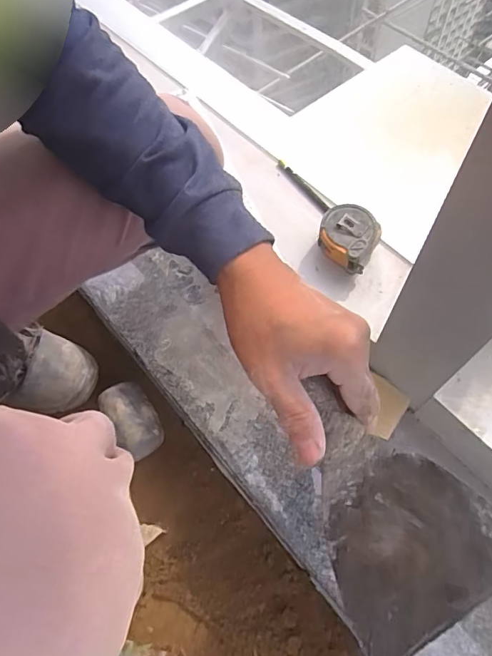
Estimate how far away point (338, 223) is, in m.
0.566
